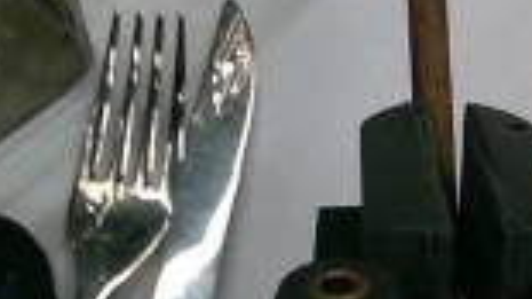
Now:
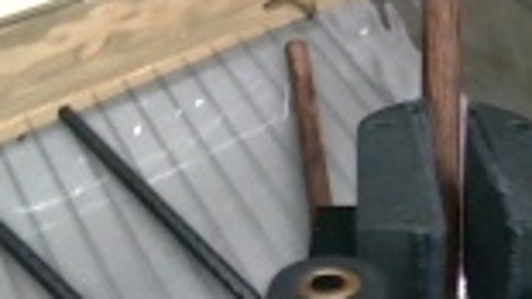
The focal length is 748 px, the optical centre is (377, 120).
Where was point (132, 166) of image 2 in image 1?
out of view
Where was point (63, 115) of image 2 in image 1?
out of view
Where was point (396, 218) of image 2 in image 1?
on the gripper
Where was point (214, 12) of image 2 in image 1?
out of view
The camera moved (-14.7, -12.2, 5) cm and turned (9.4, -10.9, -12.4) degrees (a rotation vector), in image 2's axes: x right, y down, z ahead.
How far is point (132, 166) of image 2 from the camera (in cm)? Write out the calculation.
Match in image 1: out of view, so can't triangulate
Estimated depth ≈ 21.8 cm
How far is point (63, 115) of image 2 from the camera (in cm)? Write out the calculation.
Match in image 1: out of view, so can't triangulate
Estimated depth ≈ 22.4 cm
